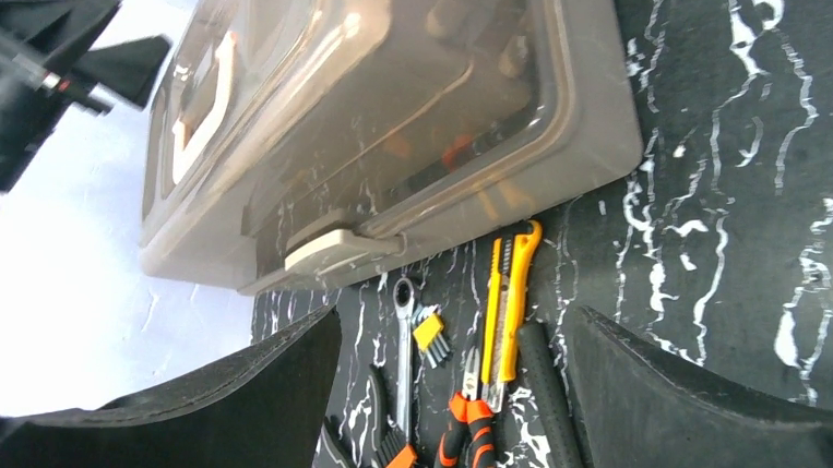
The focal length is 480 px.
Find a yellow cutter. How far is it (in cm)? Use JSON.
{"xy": [514, 249], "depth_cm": 35.8}
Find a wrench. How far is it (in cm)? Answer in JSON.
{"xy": [405, 290], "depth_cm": 47.8}
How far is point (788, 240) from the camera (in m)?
0.240
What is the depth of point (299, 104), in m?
0.208
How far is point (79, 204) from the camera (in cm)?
66.0
